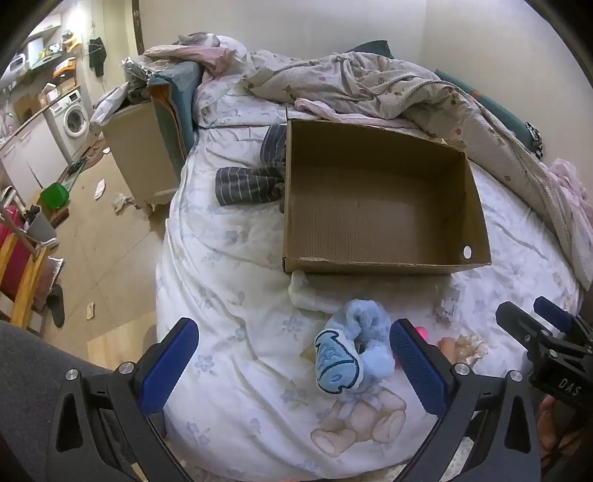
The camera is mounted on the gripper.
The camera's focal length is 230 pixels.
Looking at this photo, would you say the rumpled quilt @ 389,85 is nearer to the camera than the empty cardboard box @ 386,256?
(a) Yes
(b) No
b
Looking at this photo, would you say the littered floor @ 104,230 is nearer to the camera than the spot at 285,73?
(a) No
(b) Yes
a
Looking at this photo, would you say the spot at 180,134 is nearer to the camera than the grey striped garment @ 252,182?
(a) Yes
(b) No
b
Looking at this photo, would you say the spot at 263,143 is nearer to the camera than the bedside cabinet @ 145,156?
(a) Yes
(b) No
a
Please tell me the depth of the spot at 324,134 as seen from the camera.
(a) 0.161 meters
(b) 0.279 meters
b
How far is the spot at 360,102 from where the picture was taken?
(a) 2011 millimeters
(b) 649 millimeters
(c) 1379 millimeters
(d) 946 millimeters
b
